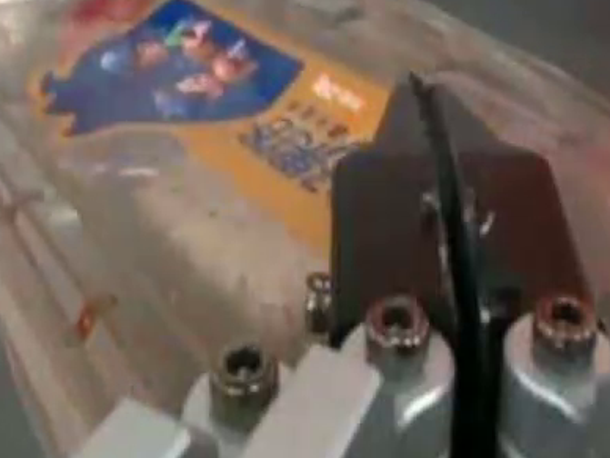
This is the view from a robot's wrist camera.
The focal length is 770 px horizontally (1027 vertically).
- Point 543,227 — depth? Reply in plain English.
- Roughly 11.0 cm.
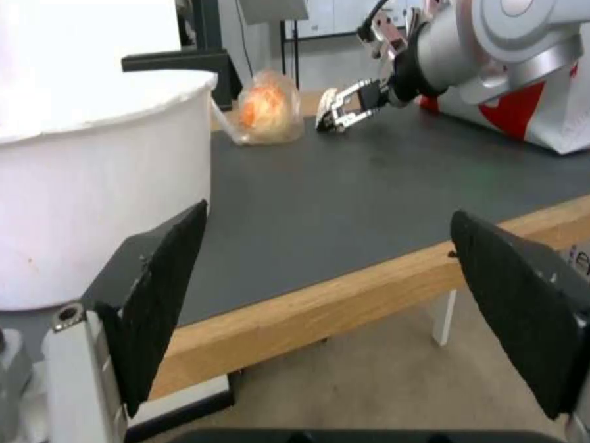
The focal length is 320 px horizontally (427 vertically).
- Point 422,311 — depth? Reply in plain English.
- Roughly 137.2 cm.
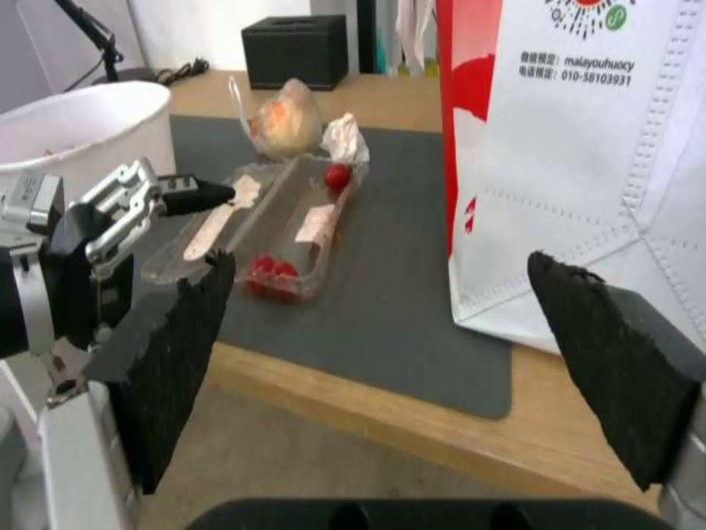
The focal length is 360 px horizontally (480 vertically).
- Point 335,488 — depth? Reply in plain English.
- Roughly 101.7 cm.
